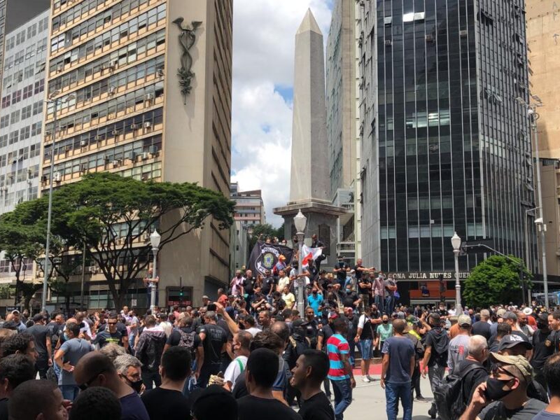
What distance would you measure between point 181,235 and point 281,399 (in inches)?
1850

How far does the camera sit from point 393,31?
71283mm

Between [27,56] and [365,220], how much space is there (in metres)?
43.1

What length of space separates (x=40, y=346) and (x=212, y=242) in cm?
4545

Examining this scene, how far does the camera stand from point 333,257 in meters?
36.6

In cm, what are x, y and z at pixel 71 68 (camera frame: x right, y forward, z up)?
(-1975, 6222, 1346)

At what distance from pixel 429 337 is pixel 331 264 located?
2491 centimetres

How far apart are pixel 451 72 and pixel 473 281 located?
2425 centimetres

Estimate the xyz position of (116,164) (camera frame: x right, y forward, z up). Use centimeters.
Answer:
(-1408, 5639, 389)

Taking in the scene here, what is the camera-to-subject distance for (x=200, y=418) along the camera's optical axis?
420cm

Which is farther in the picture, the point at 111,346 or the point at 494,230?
the point at 494,230

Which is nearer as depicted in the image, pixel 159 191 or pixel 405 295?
pixel 159 191

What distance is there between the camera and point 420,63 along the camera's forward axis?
230ft

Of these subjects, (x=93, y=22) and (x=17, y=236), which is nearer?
(x=17, y=236)

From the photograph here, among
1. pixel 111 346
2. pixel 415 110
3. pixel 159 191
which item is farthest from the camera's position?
pixel 415 110

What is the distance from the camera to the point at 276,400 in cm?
471

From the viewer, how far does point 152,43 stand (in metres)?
55.5

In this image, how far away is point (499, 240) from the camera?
68.1 metres

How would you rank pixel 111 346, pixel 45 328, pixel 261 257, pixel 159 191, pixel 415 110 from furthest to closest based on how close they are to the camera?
pixel 415 110 > pixel 159 191 > pixel 261 257 > pixel 45 328 > pixel 111 346

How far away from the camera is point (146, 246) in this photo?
51126 mm

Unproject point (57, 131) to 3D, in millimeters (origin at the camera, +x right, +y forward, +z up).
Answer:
(-21557, 63470, 7552)

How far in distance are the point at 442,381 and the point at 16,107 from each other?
231 feet

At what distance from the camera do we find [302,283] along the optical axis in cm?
2132
